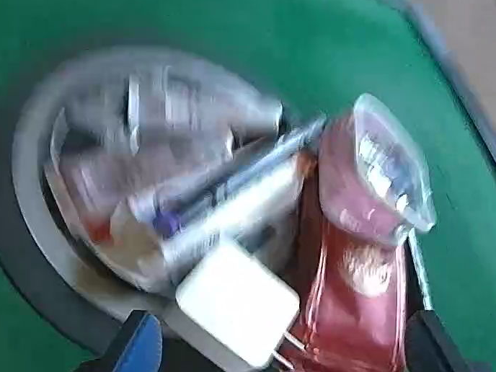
Which side of the frame, left or right, is free of the red foil packet @ (352, 292)?
left
If objects were handed over in order from the top of the image to the bottom, which of the jelly cup or the white charger plug would be handed over first?
the jelly cup
In which direction, right or left, would the jelly cup travel across the frame if it were brought toward the middle?
left
If the round metal disc were pushed a little toward the left edge of the frame, would it get farther from the centre?
yes
Setting something down next to the round metal disc but not between the round metal disc and the jelly cup, which side of the round metal disc should it go, left or right?
left
If a laser pointer held at the white charger plug put its dot on the red foil packet @ (352, 292), in which direction across the image was it shining, left or right?
right
